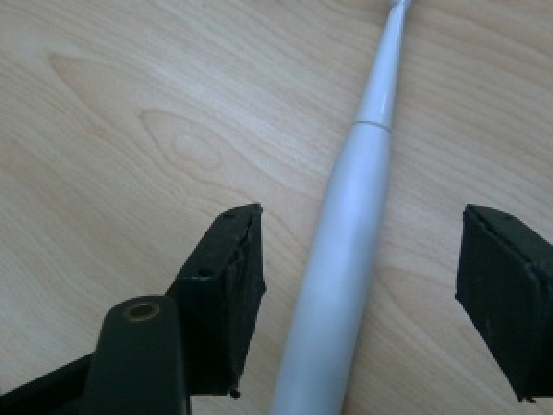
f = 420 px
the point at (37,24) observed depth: 0.216 metres
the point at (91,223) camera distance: 0.191 metres
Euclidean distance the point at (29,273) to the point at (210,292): 0.153 metres
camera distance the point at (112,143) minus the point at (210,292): 0.125 metres
